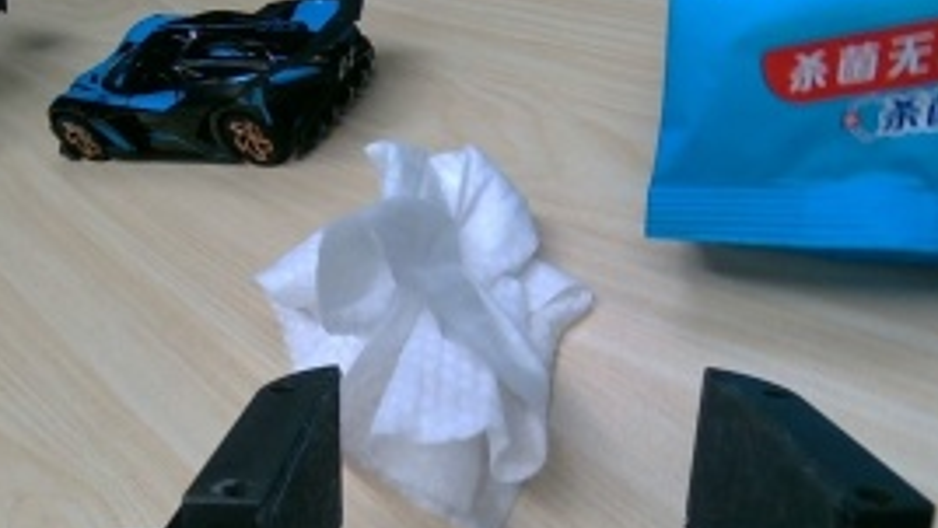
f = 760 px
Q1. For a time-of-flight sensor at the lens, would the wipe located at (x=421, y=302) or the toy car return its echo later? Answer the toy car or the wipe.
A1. the toy car

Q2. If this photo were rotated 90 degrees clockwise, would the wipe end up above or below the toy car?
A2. below

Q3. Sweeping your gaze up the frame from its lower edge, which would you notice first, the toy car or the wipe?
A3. the wipe

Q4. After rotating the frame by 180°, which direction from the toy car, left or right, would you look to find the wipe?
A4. left

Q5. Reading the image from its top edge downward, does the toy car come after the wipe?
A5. no

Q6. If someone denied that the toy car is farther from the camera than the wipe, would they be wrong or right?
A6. wrong

